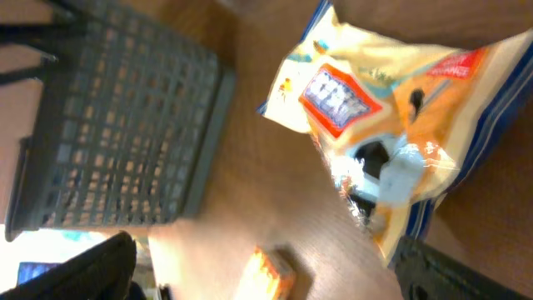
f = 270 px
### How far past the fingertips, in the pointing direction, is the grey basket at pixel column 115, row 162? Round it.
Looks like 0.32 meters.

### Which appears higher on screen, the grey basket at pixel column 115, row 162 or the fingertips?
The grey basket at pixel column 115, row 162 is higher in the image.

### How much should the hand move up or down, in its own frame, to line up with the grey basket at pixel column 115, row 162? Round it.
The gripper should go 0.13 meters down.

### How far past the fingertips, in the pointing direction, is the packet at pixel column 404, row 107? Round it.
Looks like 0.09 meters.

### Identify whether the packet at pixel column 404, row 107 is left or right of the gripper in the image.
Should be right.

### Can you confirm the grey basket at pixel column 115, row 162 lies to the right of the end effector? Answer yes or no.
No

